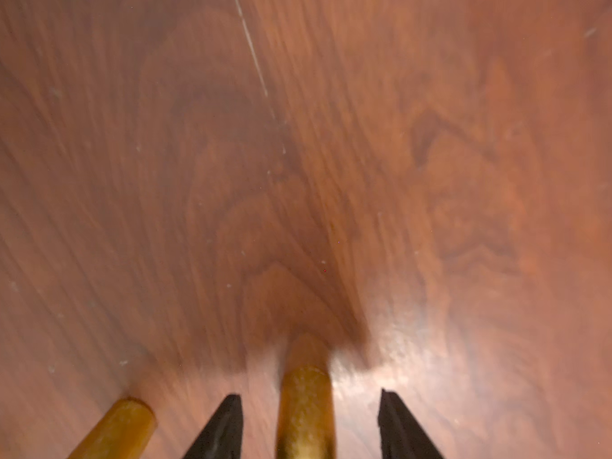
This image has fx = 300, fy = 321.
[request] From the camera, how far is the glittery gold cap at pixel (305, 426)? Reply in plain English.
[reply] The distance from the camera to the glittery gold cap at pixel (305, 426) is 8.7 centimeters.
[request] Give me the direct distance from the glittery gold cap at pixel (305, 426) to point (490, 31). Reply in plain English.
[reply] The direct distance between the glittery gold cap at pixel (305, 426) and point (490, 31) works out to 12.2 centimeters.
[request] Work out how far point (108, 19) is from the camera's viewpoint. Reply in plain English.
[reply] Relative to the camera, point (108, 19) sits at a depth of 9.2 centimeters.
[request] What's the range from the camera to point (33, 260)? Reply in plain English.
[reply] Looking through the camera, point (33, 260) is about 10.6 centimeters away.
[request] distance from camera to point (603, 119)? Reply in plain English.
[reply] The depth at point (603, 119) is 9.2 centimeters.
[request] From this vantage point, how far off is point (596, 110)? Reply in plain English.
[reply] From the viewpoint of this photo, point (596, 110) is 9.1 centimeters away.
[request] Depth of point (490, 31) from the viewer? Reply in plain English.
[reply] Point (490, 31) appears at a camera distance of 8.8 centimeters.
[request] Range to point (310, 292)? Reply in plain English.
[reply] From the lens, point (310, 292) is about 10.4 centimeters away.
